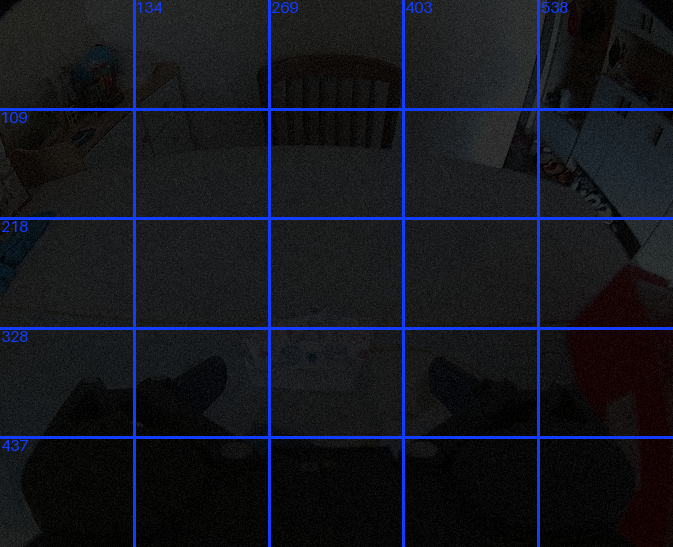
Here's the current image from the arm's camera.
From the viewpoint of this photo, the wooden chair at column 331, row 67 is 28.4 in away.
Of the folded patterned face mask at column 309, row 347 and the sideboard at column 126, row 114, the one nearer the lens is the folded patterned face mask.
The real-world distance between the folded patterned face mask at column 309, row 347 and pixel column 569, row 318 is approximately 10.0 in.
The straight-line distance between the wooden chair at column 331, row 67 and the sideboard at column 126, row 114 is 22.1 in.
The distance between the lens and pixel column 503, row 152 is 40.0 in.
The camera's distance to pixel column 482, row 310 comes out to 9.7 in.
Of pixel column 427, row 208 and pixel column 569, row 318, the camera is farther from pixel column 427, row 208.
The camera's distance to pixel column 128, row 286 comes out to 9.9 in.
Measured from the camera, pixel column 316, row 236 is 11.5 in away.
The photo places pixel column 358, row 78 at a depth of 29.4 in.
